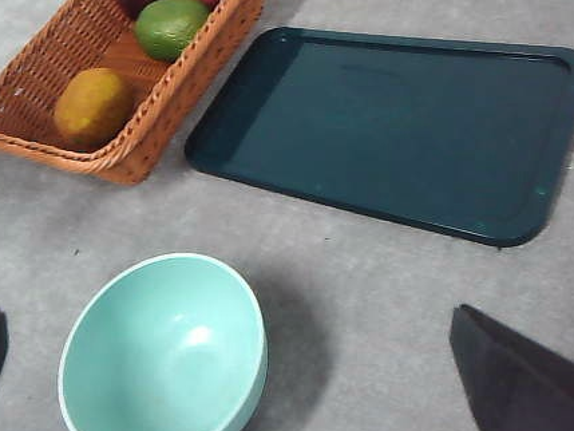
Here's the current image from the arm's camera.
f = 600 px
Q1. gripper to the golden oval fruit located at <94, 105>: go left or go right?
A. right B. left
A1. B. left

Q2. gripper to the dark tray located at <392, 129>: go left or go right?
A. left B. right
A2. B. right

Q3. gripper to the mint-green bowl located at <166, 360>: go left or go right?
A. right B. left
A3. B. left

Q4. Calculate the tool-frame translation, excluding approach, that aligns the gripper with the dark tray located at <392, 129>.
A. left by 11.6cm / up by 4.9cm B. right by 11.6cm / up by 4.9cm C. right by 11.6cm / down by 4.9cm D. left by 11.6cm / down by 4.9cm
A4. C. right by 11.6cm / down by 4.9cm

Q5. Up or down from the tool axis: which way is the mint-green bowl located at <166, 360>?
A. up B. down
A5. B. down

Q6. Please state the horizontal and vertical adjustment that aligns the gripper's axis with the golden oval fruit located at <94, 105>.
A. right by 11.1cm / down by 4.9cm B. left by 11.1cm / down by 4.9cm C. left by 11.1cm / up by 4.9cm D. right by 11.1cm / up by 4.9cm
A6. B. left by 11.1cm / down by 4.9cm

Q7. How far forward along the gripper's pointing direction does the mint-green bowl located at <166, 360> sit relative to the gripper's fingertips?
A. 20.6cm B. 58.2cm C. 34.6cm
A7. A. 20.6cm

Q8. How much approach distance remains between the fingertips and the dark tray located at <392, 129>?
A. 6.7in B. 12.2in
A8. B. 12.2in

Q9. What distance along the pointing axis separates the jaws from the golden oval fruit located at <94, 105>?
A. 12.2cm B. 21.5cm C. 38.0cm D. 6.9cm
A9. C. 38.0cm

